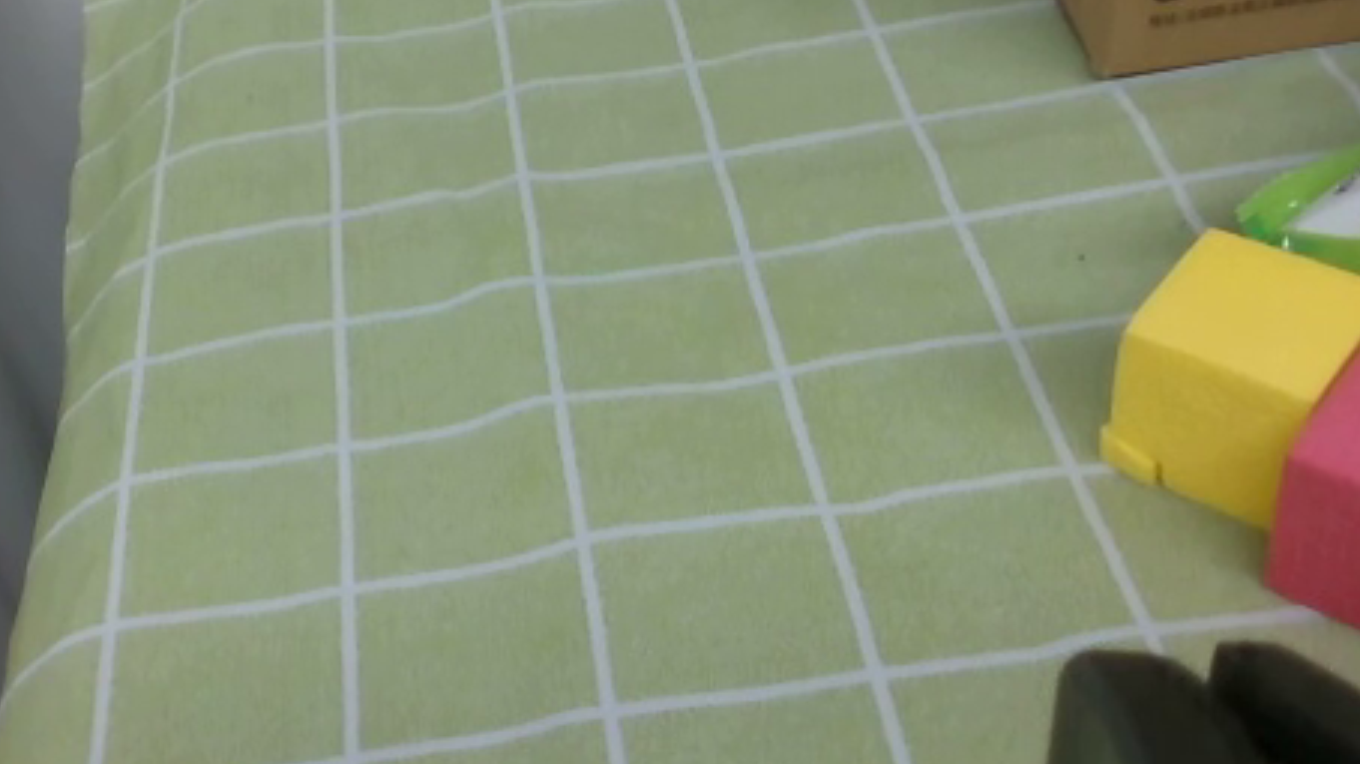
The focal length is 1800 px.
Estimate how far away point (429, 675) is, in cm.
35.3
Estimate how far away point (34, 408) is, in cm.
82.2
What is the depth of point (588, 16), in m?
0.524
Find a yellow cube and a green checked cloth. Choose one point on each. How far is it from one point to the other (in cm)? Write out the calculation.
Yellow cube: pixel (1247, 331), depth: about 33.7 cm
Green checked cloth: pixel (621, 226), depth: about 44.8 cm
Offset in the image plane: about 11.0 cm
Depth offset = 44.8 - 33.7 = 11.1 cm
Total distance = sqrt(offset in the image plane^2 + depth offset^2) = sqrt(11.0^2 + 11.1^2) = 15.6 cm
